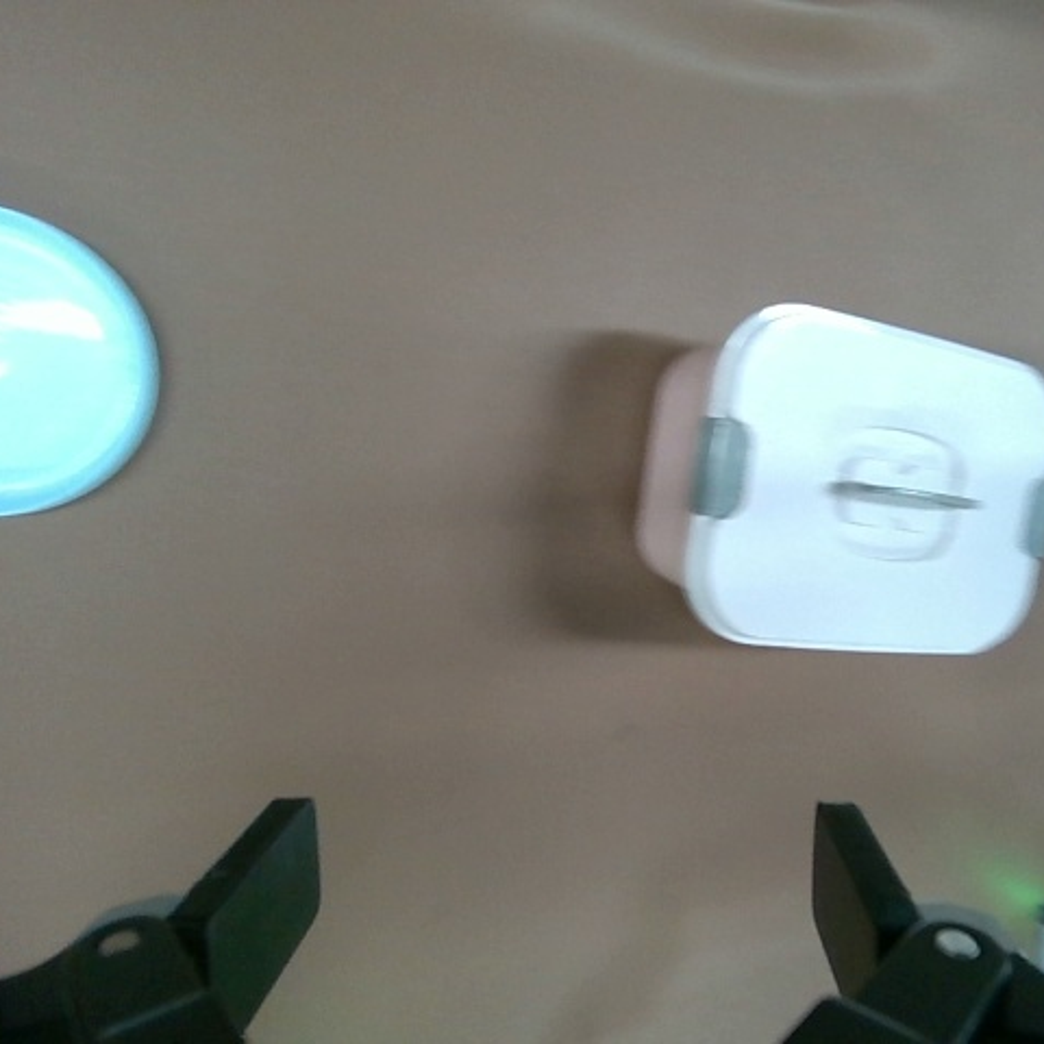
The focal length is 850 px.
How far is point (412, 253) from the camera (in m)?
0.609
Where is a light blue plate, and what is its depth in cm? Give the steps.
Position in the image: (33, 338)
Edge pixels: (36, 220), (36, 510)
Size in the image = 510 − 220 = 290 px
Physical size ≈ 17.6 cm
Distance from the camera = focal length × physical size ÷ size in the image = 850 × 17.6 ÷ 290 = 51.6 cm
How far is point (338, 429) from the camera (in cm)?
60.6
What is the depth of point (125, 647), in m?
0.569
